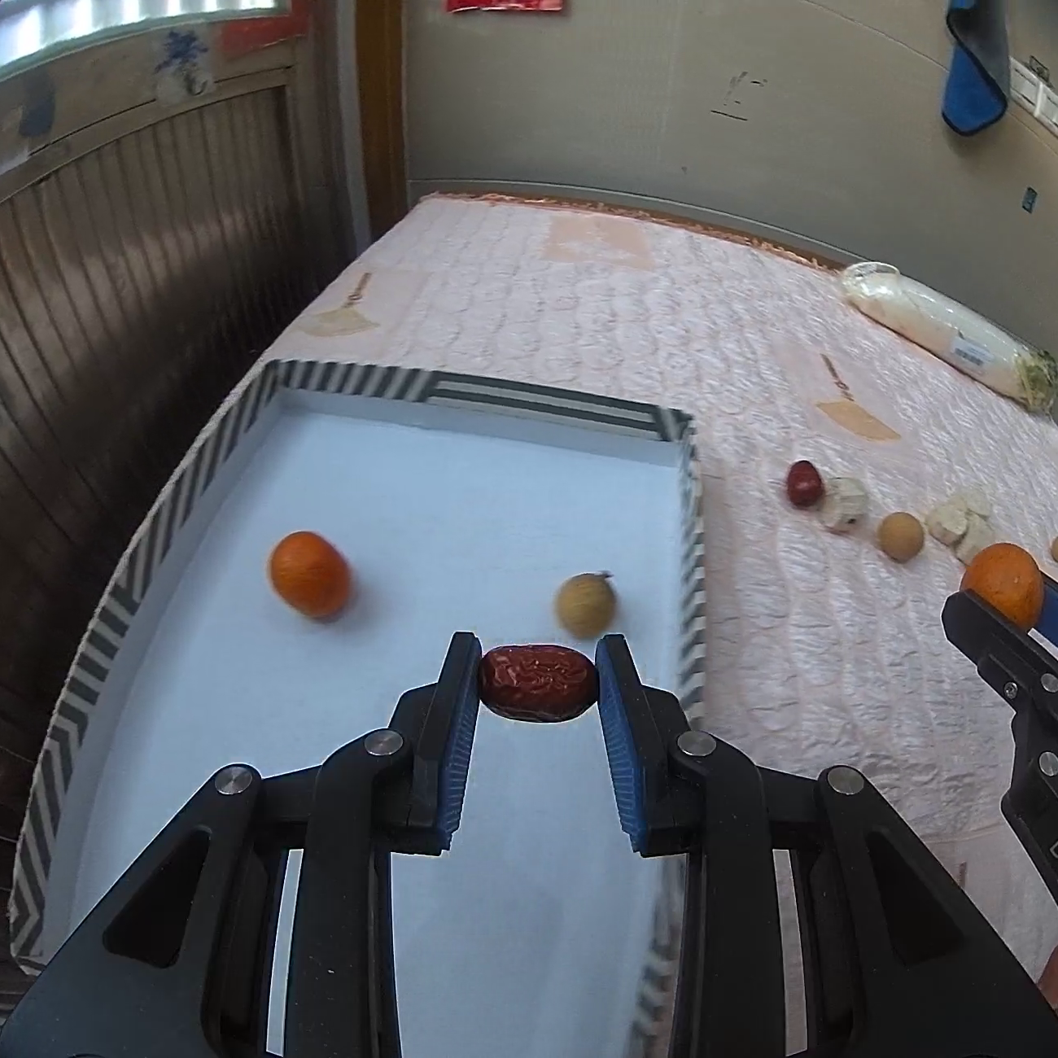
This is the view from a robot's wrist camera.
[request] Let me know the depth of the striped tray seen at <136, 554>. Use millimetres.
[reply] 159 millimetres.
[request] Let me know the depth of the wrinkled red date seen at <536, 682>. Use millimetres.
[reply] 108 millimetres.
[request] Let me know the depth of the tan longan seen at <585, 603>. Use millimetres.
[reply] 179 millimetres.
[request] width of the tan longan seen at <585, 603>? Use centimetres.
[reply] 2.4 centimetres.
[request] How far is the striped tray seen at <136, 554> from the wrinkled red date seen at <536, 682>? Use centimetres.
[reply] 17.4 centimetres.
